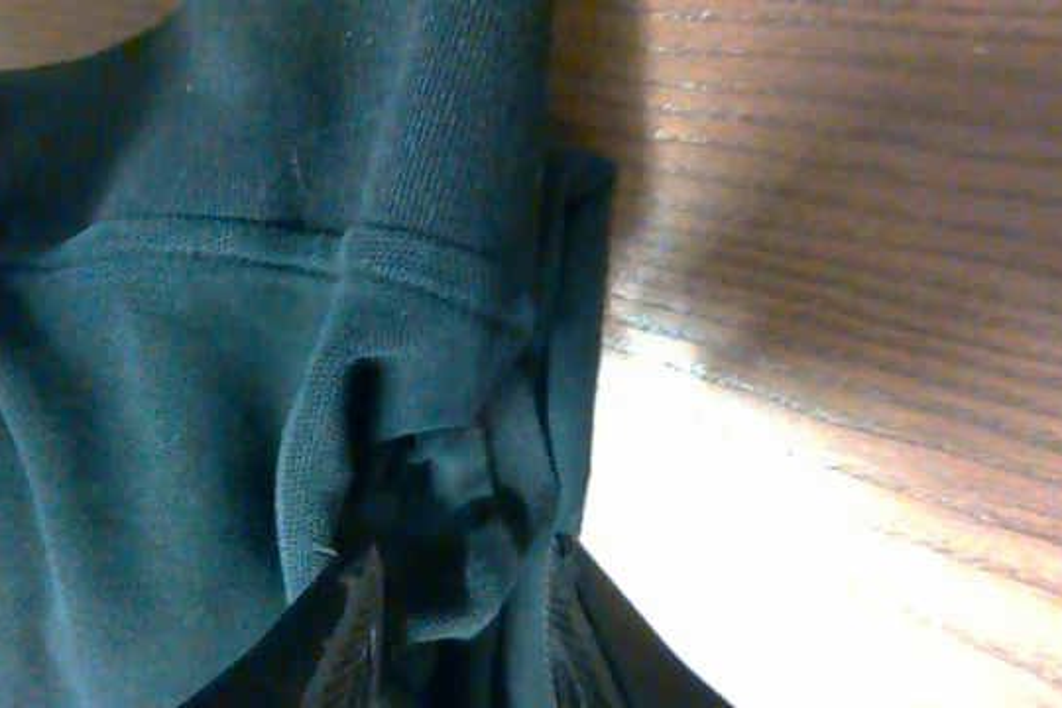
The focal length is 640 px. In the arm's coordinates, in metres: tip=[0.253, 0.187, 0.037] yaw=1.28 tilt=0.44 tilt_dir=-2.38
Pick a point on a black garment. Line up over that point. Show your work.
Black garment: at (240, 246)
Spot straight below the gripper: (506, 527)
Error right in the image ≈ -0.050 m
Error up in the image ≈ 0.048 m
Image right, in the arm's axes = (cos(yaw), sin(yaw)) = (cos(1.28), sin(1.28)) = (0.287, 0.958)
Image up, in the arm's axes = (-sin(yaw), cos(yaw)) = (-0.958, 0.287)
Move = error right · image right + error up · image up = -0.050 · (0.287, 0.958) + 0.048 · (-0.958, 0.287) = (-0.060, -0.034) m
Goal = tip + move = (0.253, 0.187) + (-0.060, -0.034) = (0.193, 0.153) m
Length of the move = √((-0.060)² + (-0.034)²) = 0.069 m
Lined up to begin with (within 0.02 m)? 0.069 ≥ 0.02, so no
